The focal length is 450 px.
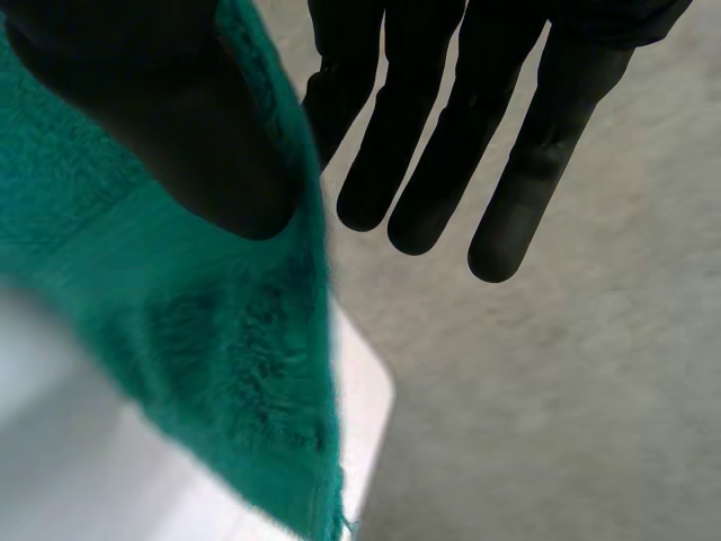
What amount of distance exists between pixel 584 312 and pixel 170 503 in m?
0.465

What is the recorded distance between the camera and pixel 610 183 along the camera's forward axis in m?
0.462

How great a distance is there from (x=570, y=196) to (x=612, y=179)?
0.043 m

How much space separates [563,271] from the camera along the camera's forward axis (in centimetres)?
51.3

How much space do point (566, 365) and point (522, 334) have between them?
2.56 inches

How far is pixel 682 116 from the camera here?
0.418 m

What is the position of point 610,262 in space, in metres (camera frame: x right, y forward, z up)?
(0.281, 0.489, 0.005)

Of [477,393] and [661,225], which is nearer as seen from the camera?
[661,225]

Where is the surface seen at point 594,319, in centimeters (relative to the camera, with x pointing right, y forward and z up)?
(27.8, 51.7, -6.2)

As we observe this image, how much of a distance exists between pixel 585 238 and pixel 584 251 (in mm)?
16

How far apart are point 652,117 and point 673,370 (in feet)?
0.925

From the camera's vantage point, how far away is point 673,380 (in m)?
0.504

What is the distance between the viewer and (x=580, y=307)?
519 millimetres

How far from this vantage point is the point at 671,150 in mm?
431

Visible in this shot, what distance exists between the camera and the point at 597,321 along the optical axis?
20.35 inches

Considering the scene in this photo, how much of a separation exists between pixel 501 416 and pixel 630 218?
0.309 metres

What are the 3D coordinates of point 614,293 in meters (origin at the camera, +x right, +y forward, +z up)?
(0.292, 0.499, -0.030)

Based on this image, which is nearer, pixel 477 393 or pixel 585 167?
pixel 585 167

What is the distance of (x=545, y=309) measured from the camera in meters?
0.536

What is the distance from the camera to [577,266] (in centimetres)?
50.5
